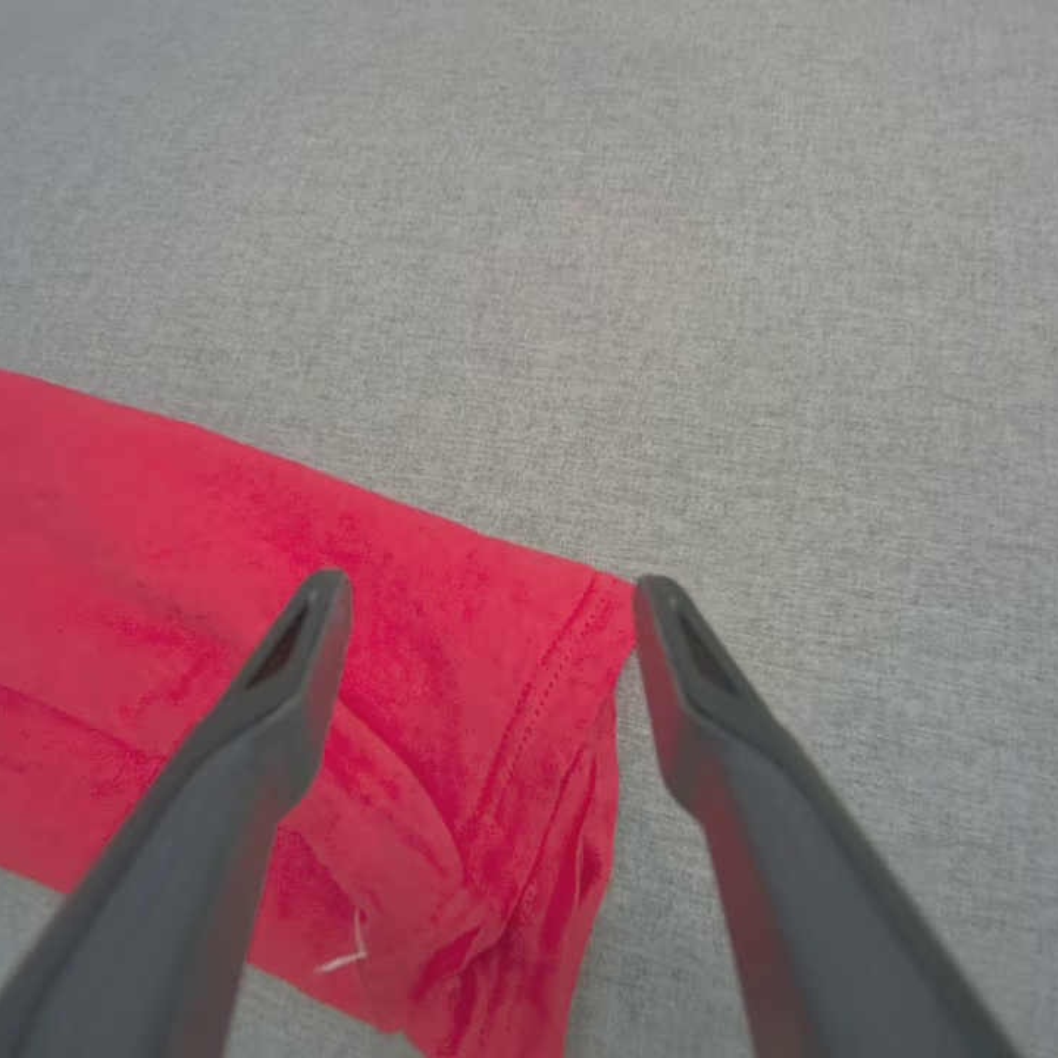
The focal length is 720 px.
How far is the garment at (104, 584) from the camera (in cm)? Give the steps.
Real span ≈ 14.1 cm
Opposite edges: (3, 868), (164, 418)
Span in the image = √((164 - 3)² + (868 - 418)²) = 478 px
Depth = focal length · real span / span in the image = 720 · 14.1 / 478 = 21.2 cm
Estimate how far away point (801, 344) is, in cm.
21.2
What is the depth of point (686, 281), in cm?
22.7
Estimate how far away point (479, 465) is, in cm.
21.4
